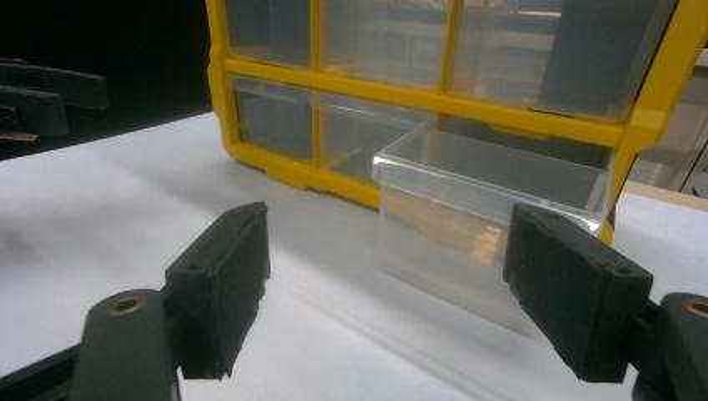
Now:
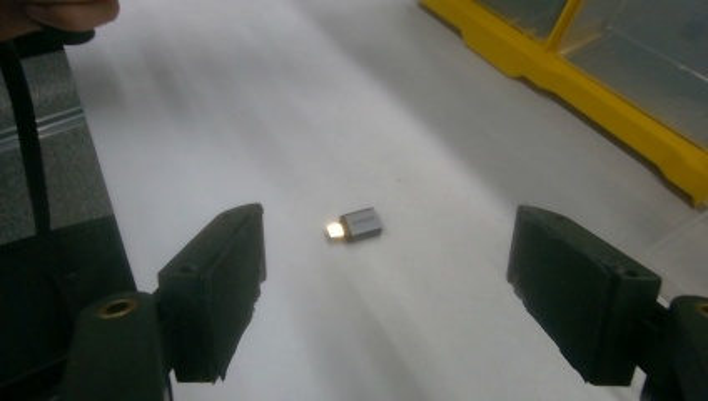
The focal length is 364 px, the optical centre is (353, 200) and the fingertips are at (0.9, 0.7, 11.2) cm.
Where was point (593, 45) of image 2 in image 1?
[348, 160]
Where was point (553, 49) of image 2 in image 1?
[319, 165]
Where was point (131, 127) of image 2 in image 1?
out of view
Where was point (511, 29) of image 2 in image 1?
[293, 161]
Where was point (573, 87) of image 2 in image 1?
[339, 184]
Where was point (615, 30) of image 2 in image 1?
[360, 150]
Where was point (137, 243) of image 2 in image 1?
out of view
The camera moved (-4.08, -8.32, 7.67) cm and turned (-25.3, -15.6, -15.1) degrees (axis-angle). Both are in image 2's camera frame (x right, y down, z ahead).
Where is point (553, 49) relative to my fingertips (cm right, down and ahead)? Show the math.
In image 1: (319, 165)
Lens distortion: small
Corrected for the turn = (319, 165) rotated by (25.3, 15.6, 15.1) degrees = (459, -13)
Disparity in x = 459 - 553 = -94 px
Pixels from centre = 459 - 353 = 106 px
Depth = (focal length · move right - pixels from centre · move ahead) / disparity = (364 · (-4.08) - 106 · 7.67) / (-94) = (-1485.12 - 813.02) / (-94) = -2298.14 / (-94) = 24.4 cm
Right of the camera ≈ 13.5 cm
Down from the camera ≈ -10.3 cm
Offset = (right, down, depth) - fingertips = (13.5, -10.3, 24.4) - (0.9, 0.7, 11.2) = (12.6, -11.0, 13.2) cm
If I closed now, would that point be between the fingertips? no
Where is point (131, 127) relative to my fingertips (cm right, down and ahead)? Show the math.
In image 1: out of view, so can't triangulate
Depth by eye ≈ 22.3 cm
Right of the camera = (x - centre x) · depth / focal length = (131 - 353) · 22.3 / 364 = -13.6 cm
Down from the camera = (y - centre y) · depth / focal length = (127 - 200) · 22.3 / 364 = -4.5 cm
Offset = (right, down, depth) - fingertips = (-13.6, -4.5, 22.3) - (0.9, 0.7, 11.2) = (-14.5, -5.2, 11.1) cm
If I closed now, would that point be between the fingertips? no
